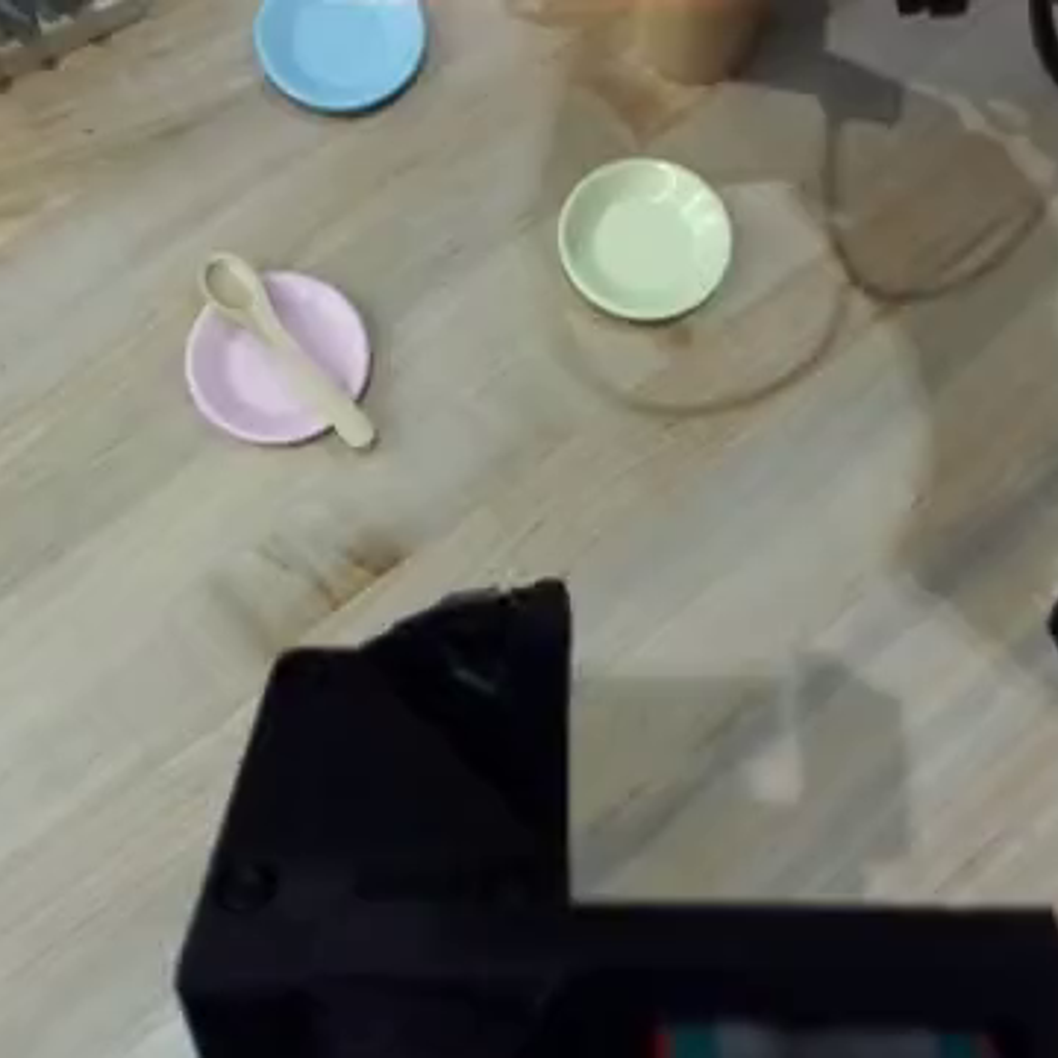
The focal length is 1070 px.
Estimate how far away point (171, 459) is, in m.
0.467
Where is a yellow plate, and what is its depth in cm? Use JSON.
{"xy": [645, 239], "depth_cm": 49.5}
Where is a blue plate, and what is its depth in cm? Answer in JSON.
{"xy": [342, 48], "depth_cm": 50.8}
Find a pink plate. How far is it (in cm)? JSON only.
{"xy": [245, 389], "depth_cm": 47.1}
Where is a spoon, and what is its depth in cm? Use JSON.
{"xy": [295, 348], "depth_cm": 47.2}
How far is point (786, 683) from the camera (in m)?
0.459
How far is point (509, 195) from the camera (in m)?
0.500
